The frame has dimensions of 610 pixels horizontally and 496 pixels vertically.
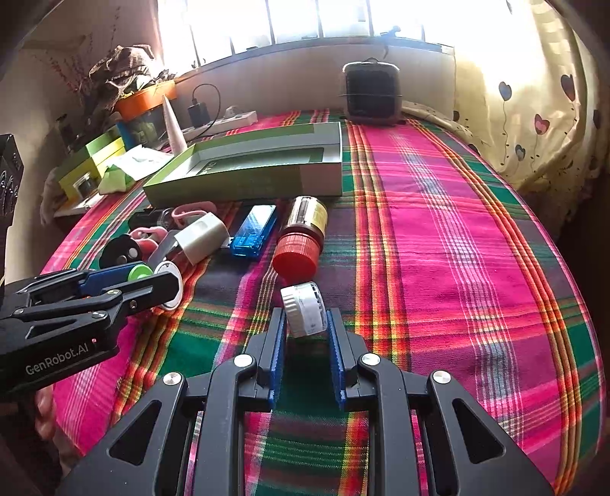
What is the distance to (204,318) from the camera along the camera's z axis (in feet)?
0.462

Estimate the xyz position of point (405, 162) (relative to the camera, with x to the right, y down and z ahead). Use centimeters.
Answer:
(13.1, -12.1, 26.5)

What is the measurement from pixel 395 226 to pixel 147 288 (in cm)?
18.3

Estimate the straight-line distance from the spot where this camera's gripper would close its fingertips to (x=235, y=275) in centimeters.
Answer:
6.5

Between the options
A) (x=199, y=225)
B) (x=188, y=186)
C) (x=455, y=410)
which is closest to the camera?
(x=455, y=410)

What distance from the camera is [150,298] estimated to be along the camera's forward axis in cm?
11.0

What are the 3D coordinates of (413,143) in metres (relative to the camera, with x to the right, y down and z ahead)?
(0.175, -0.180, 0.315)

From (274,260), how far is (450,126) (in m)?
0.505

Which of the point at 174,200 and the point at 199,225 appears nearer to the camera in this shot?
the point at 199,225

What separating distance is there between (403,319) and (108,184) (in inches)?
20.65

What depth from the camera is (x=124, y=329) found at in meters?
0.138

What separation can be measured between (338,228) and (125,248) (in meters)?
0.197

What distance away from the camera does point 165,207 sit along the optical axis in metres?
0.255

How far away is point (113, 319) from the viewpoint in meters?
0.074

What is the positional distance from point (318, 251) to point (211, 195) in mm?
155

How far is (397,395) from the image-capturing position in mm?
57

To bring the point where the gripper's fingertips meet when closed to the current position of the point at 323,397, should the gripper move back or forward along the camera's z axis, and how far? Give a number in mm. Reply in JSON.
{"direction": "back", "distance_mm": 29}

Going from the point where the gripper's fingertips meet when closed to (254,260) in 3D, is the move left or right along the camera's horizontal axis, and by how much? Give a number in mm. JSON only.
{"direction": "left", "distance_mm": 38}

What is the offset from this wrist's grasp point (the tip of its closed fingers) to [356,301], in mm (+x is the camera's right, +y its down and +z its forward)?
(31, -9, 8)

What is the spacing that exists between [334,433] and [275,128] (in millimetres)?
355

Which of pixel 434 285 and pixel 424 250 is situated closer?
pixel 434 285

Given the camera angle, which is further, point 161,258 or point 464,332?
point 161,258

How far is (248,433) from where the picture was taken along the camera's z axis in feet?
0.292

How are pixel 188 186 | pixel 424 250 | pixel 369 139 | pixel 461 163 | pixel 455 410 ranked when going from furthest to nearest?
pixel 369 139 → pixel 461 163 → pixel 188 186 → pixel 424 250 → pixel 455 410

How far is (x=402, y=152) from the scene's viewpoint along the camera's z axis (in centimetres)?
28.8

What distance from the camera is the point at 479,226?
0.168 metres

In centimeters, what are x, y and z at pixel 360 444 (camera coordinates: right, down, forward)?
(2.6, 8.6, 8.0)
